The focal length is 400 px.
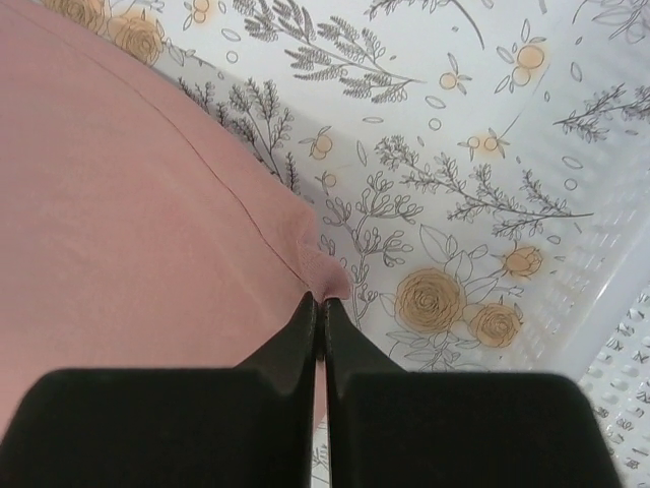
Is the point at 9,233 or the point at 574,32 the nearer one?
the point at 574,32

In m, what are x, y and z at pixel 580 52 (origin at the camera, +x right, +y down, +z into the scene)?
(0.129, -0.099, 0.200)

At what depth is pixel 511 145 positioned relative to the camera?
0.211m

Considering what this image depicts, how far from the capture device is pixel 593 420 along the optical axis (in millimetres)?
32

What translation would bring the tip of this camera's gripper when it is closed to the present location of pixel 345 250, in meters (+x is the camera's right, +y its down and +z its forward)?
(0.013, -0.018, 0.082)

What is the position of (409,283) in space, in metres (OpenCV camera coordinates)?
(0.049, 0.020, 0.230)

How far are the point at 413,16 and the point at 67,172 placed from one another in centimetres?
21.7

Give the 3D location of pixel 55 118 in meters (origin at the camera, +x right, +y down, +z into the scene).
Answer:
(-0.159, -0.077, 0.233)

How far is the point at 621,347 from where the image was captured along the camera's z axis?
0.219m

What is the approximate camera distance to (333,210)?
0.228m

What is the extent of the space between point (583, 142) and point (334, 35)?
14.3 centimetres

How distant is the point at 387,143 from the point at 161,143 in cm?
12.7

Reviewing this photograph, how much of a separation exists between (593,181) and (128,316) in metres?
0.279

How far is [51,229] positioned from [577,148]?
1.014 ft

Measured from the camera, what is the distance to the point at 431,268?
22.7cm

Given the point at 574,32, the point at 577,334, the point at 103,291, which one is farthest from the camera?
the point at 103,291

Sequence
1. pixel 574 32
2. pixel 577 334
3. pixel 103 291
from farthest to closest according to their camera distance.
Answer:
1. pixel 103 291
2. pixel 577 334
3. pixel 574 32

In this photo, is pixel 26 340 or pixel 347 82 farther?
pixel 26 340

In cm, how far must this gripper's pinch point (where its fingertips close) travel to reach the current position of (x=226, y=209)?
10.0

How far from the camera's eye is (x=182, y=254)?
0.770 feet

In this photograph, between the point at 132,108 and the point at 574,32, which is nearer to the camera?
the point at 574,32

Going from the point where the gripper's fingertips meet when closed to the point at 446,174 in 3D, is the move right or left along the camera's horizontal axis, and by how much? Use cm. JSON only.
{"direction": "right", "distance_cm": 6.7}

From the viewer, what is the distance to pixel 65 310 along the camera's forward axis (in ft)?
0.834

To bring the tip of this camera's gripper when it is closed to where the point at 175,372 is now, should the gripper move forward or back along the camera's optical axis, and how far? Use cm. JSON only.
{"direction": "back", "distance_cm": 11.5}

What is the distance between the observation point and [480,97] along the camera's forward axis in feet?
0.685

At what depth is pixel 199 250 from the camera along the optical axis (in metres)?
0.232

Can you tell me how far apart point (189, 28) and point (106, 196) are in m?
0.108
